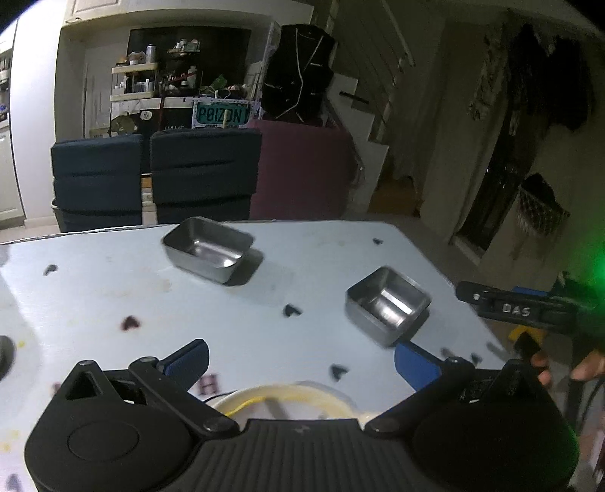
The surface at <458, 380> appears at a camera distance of 79 millimetres.
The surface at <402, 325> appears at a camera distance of 413 millimetres.
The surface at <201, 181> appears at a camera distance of 873 millimetres.
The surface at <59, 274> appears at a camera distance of 349 millimetres.
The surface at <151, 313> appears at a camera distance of 350 millimetres.
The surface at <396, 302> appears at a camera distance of 467 millimetres.
